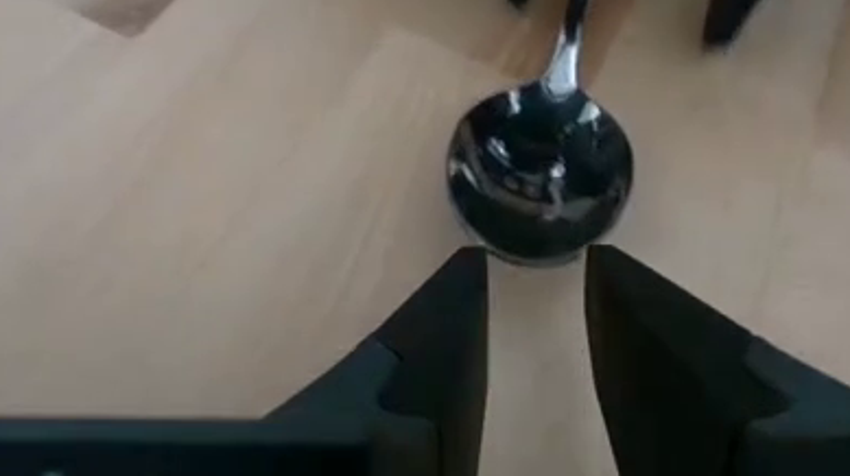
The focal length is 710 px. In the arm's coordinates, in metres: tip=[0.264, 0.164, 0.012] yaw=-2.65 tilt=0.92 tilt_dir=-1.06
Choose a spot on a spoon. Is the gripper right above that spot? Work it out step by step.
Spoon: at (540, 171)
Spot straight below the gripper: (524, 313)
Offset right in the image ≈ 0.004 m
Offset up in the image ≈ 0.024 m
Image right, in the arm's axes = (cos(yaw), sin(yaw)) = (cos(-2.65), sin(-2.65)) = (-0.882, -0.472)
Image up, in the arm's axes = (-sin(yaw), cos(yaw)) = (0.472, -0.882)
Move = offset right × image right + offset up × image up = 0.004 × (-0.882, -0.472) + 0.024 × (0.472, -0.882) = (0.008, -0.023) m
Goal = tip + move = (0.264, 0.164) + (0.008, -0.023) = (0.272, 0.141) m
Length of the move = √(0.008² + (-0.023)²) = 0.024 m
Lined up (within 0.02 m)? 0.024 ≥ 0.02, so no
